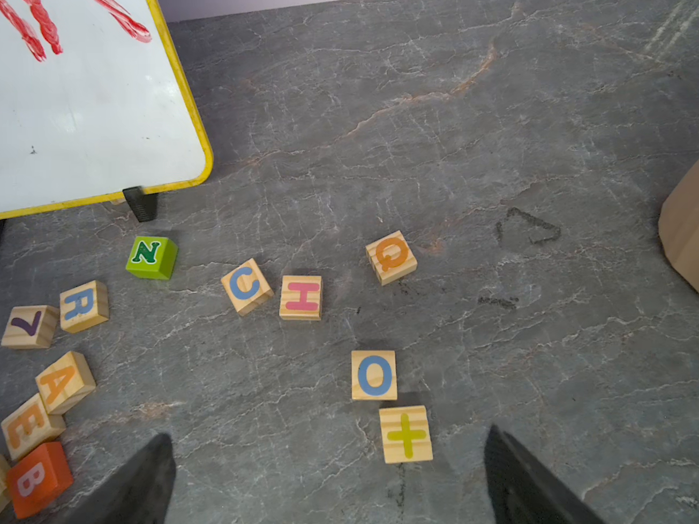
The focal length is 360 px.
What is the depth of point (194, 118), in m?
0.28
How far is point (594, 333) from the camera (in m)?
0.25
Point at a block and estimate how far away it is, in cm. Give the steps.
Location: (42, 477)
Edge pixels: (22, 459), (54, 500)
Apparent size = sqrt((54 - 22)^2 + (500 - 459)^2) = 52 px
Real size ≈ 3.4 cm
Distance = focal length * real size / apparent size = 360 * 3.4 / 52 = 23.5 cm
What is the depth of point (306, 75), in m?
0.38
